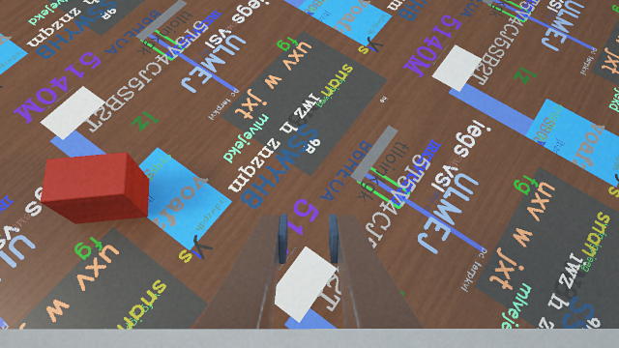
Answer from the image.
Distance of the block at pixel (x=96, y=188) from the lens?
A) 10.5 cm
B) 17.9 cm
B) 17.9 cm
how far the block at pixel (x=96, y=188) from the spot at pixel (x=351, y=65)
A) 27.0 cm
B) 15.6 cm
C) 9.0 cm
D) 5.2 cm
B) 15.6 cm
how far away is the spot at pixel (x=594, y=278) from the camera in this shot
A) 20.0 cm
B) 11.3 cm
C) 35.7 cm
A) 20.0 cm
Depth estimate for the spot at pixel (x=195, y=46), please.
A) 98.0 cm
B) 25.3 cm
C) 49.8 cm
B) 25.3 cm
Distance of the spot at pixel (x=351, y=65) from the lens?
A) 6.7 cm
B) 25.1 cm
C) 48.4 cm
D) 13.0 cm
B) 25.1 cm
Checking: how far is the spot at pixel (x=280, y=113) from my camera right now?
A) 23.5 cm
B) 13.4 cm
A) 23.5 cm
